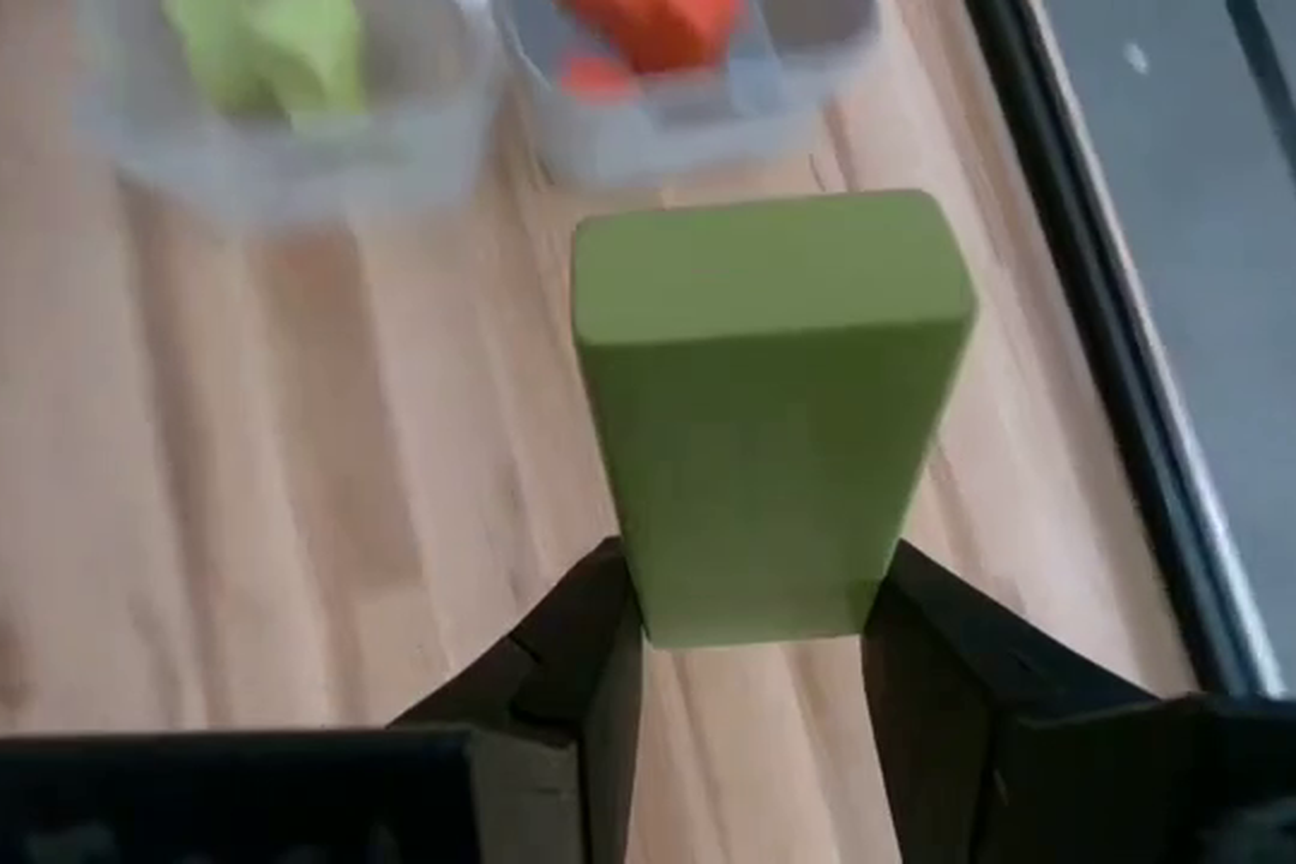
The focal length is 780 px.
What's the green block located at x=774, y=315's width? 1.1 inches
What's the depth to the green block located at x=774, y=315? 2.3 inches
